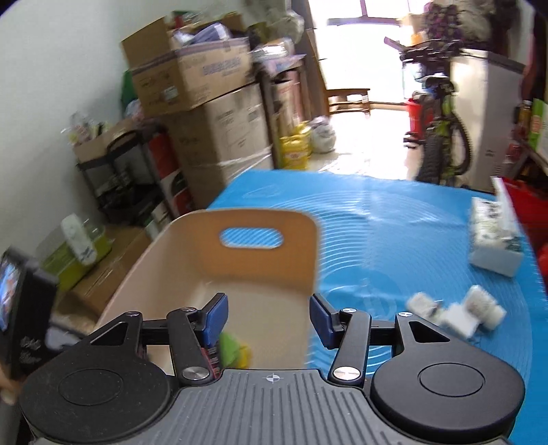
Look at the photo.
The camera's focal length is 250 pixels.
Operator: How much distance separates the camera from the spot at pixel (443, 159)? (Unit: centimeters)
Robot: 68.5 cm
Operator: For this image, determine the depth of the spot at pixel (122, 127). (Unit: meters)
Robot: 0.811 m
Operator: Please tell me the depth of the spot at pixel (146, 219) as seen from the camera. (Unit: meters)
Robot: 1.017 m
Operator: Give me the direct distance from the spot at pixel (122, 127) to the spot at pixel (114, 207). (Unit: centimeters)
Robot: 37.7 cm
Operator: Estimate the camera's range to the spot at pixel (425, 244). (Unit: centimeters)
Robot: 36.0 cm
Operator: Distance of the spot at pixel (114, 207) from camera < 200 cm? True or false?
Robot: true
